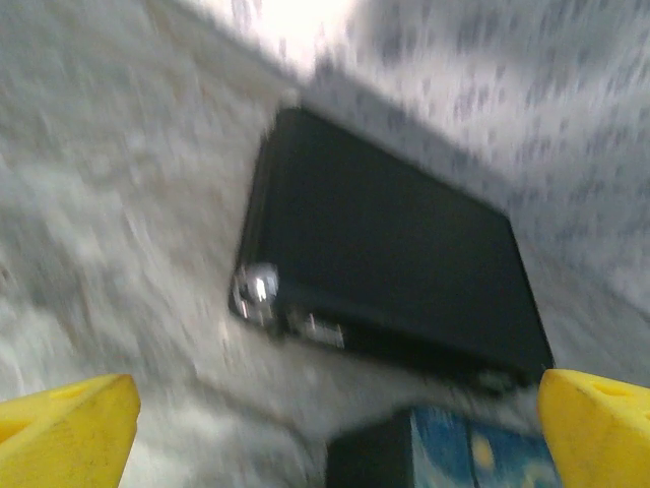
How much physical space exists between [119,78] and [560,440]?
15.82 inches

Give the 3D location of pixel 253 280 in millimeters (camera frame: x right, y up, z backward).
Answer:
(-48, -22, -249)

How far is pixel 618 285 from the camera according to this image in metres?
0.696

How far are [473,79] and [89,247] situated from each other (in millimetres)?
451

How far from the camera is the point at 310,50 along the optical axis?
19.21 inches

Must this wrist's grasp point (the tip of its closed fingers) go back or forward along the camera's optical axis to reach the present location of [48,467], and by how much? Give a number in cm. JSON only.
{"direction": "back", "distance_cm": 2.6}

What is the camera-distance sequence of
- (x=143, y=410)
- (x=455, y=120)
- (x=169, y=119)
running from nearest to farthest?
(x=143, y=410), (x=169, y=119), (x=455, y=120)

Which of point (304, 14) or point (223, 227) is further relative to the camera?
point (304, 14)

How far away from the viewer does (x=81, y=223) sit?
10.52 inches

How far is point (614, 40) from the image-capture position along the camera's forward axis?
0.431 metres

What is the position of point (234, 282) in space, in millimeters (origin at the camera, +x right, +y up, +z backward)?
(-67, -26, -277)

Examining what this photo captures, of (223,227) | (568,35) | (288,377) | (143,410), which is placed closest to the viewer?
(143,410)

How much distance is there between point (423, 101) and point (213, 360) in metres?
0.411

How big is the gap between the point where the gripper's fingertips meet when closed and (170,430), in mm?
184

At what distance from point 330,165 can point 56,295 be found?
21.3 cm

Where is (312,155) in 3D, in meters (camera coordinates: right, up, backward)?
(-0.014, 0.073, -0.326)

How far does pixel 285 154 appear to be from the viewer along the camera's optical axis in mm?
309

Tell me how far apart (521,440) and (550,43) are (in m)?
0.419

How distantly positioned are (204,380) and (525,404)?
33.4cm

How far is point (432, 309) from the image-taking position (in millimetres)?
308

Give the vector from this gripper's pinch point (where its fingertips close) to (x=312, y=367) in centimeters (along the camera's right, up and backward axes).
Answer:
(-1.5, -5.8, -21.0)

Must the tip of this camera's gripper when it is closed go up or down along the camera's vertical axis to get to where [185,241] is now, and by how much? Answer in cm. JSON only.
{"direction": "up", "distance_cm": 3.7}

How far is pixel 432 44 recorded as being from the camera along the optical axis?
0.462 meters

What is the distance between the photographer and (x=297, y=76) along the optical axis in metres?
0.507

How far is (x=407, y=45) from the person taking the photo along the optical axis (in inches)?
18.40

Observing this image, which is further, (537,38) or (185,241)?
(537,38)
